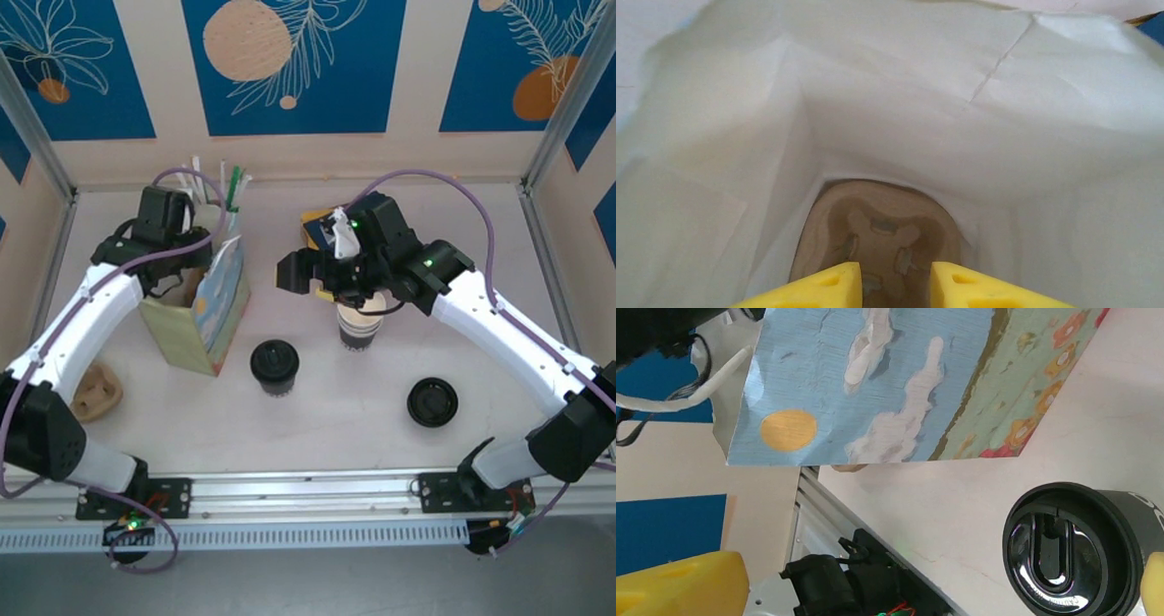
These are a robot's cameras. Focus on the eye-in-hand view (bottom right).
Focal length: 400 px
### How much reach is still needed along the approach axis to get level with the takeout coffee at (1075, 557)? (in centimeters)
9.9 cm

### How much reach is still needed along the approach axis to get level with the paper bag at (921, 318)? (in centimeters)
15.7 cm

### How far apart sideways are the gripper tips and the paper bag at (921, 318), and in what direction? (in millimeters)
12 mm to the left

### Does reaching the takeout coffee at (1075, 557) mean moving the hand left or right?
Right

